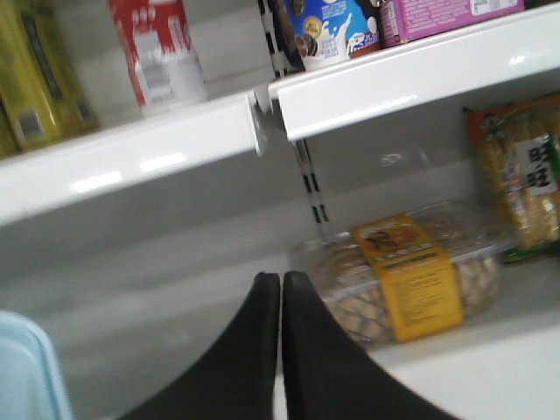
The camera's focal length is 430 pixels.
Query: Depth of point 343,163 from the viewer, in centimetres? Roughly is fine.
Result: 63 centimetres.
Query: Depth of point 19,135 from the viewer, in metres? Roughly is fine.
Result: 0.51 metres.
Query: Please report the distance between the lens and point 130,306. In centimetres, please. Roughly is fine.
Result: 72 centimetres.
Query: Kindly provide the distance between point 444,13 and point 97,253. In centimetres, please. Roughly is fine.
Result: 61 centimetres.
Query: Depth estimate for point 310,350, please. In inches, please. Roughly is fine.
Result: 3 inches.
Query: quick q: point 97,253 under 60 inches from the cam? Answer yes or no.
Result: Yes.
